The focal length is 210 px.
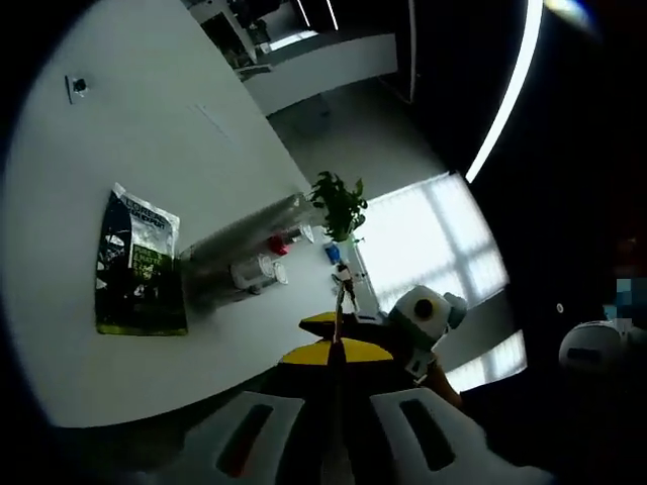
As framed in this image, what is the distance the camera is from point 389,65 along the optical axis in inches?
89.89

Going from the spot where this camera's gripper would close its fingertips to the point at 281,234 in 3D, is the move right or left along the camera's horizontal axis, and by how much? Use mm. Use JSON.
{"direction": "left", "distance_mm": 52}

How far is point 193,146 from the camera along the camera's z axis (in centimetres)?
33.0

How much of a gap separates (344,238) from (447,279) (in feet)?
5.965

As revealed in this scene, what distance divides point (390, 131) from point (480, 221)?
74.02 inches

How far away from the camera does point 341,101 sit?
10.412 ft

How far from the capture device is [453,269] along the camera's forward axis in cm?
231.8

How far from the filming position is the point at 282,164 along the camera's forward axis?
41.92 inches

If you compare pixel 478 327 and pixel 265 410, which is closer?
pixel 265 410

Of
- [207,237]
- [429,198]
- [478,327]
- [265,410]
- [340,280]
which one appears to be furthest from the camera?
[429,198]

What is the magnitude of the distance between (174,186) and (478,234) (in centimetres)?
304.8

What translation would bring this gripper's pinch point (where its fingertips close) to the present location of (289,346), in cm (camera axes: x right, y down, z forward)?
(-8.1, 17.8, 30.4)

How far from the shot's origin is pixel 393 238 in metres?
2.574

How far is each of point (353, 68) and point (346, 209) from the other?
8.542 feet

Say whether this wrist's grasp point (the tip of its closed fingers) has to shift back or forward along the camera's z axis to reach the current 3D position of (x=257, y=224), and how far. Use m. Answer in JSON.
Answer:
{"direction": "forward", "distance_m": 0.080}

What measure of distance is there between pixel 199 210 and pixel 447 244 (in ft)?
8.921

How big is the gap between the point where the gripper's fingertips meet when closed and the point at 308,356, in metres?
0.034

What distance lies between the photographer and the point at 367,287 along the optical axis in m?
2.477

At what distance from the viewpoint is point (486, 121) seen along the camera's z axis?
167.7cm

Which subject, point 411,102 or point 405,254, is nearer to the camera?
point 405,254

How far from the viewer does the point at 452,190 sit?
8.340ft

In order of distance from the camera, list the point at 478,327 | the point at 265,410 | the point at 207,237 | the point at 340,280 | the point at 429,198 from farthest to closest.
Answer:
the point at 429,198
the point at 478,327
the point at 340,280
the point at 207,237
the point at 265,410

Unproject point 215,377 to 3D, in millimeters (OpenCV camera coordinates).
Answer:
(-141, 170, 204)

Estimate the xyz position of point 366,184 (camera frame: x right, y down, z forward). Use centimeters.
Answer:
(52.5, -78.3, 277.4)

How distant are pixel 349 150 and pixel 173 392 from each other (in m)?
3.215

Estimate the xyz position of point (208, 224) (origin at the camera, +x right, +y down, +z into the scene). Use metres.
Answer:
(-0.201, -0.030, 0.322)
